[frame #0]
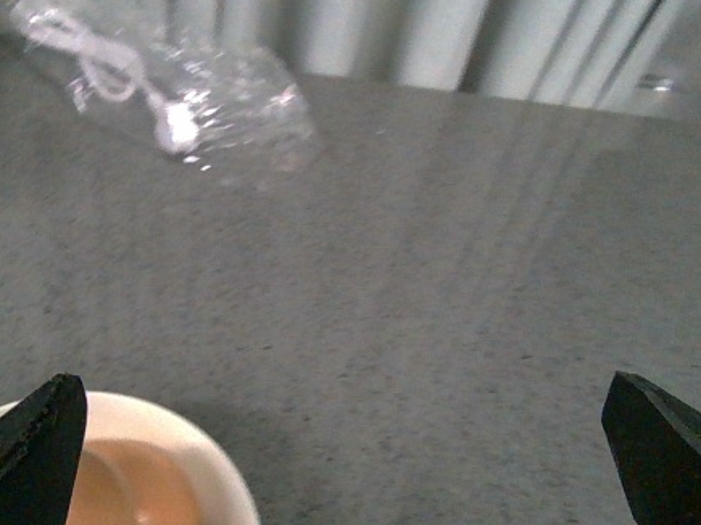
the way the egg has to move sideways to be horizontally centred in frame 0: right.
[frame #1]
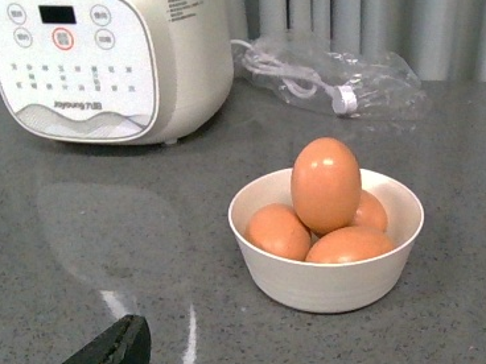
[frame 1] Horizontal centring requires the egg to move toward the left.
